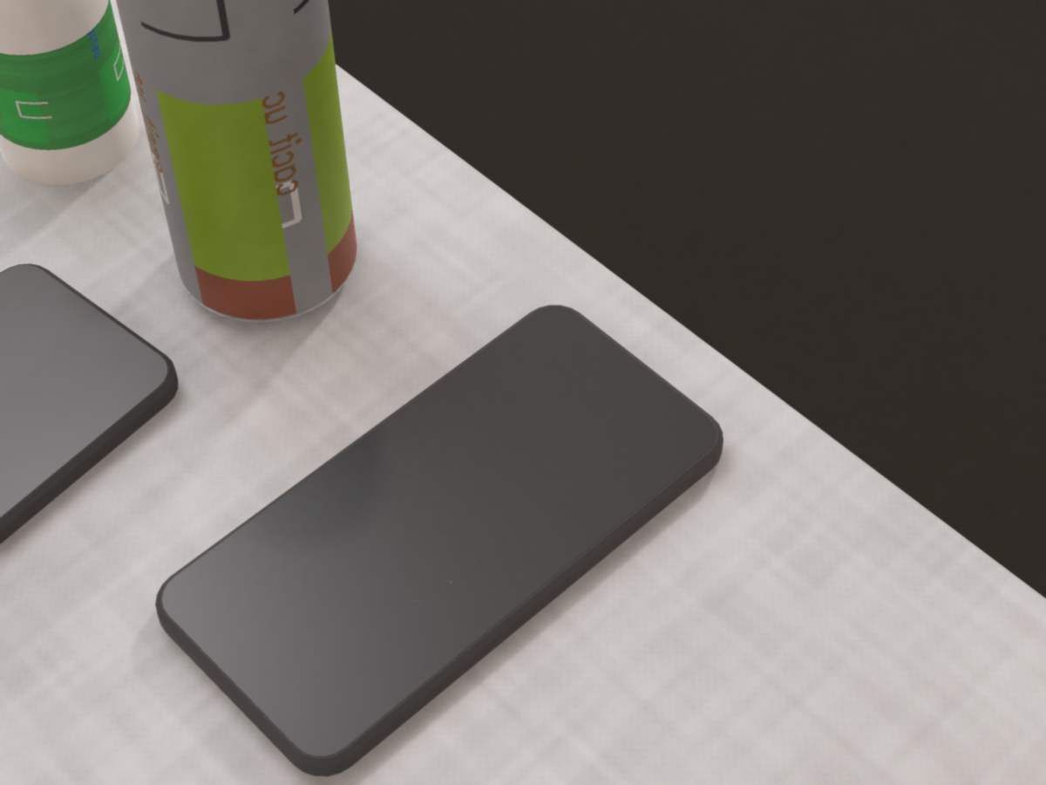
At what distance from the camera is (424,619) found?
1.608ft

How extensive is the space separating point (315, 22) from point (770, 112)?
0.348 metres

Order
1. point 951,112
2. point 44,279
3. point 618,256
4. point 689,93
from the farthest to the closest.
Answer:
point 618,256 > point 689,93 > point 951,112 > point 44,279

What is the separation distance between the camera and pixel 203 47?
1.554ft

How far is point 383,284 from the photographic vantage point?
570mm

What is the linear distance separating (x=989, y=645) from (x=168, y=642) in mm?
210

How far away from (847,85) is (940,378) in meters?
0.140

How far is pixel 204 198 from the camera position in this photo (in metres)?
0.518

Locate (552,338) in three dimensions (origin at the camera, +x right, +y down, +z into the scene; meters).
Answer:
(0.008, -0.015, 0.546)

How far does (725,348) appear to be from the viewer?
0.933 metres

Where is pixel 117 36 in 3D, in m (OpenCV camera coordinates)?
(-0.122, -0.107, 0.581)

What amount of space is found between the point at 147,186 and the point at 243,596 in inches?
6.29

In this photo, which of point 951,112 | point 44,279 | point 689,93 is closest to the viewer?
point 44,279

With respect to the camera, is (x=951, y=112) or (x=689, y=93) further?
(x=689, y=93)

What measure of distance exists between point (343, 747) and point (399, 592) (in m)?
0.046

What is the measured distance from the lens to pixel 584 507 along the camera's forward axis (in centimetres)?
51.1

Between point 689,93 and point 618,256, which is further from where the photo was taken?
point 618,256

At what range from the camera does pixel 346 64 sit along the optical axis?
1.059 metres

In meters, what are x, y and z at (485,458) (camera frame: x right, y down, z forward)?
(-0.010, 0.018, 0.521)

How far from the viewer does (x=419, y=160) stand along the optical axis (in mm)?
601

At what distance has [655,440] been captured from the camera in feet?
1.718

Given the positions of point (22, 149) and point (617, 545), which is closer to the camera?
point (617, 545)

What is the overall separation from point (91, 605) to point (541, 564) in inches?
4.64
